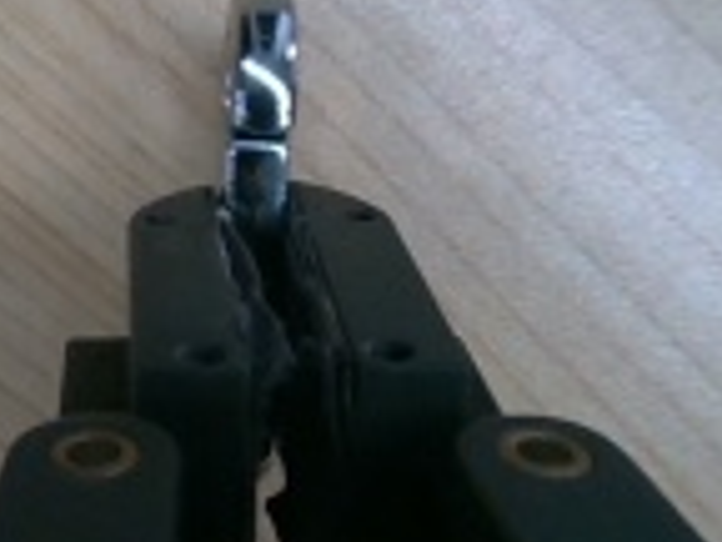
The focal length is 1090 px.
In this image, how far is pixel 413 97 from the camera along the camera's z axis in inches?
5.03

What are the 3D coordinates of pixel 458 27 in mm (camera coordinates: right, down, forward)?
(11, -28, 128)

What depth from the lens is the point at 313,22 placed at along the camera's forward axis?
0.125 m

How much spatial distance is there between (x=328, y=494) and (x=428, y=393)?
1.1 cm

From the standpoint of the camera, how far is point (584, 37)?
0.427 ft

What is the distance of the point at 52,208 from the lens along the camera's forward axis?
0.122m

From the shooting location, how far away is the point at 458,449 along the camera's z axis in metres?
0.075

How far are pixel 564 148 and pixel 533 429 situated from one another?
60 millimetres

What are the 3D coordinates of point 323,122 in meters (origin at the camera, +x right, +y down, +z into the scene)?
(-0.005, -0.017, 0.126)

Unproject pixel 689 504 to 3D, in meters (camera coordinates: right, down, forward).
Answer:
(0.037, 0.027, 0.136)

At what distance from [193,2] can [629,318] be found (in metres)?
0.062

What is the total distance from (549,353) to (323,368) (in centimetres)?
5.5

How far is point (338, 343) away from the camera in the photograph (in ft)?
0.265

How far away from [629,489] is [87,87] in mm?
77

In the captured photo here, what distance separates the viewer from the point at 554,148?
13.1 centimetres

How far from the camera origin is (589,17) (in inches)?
5.12

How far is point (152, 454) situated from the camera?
0.071 meters
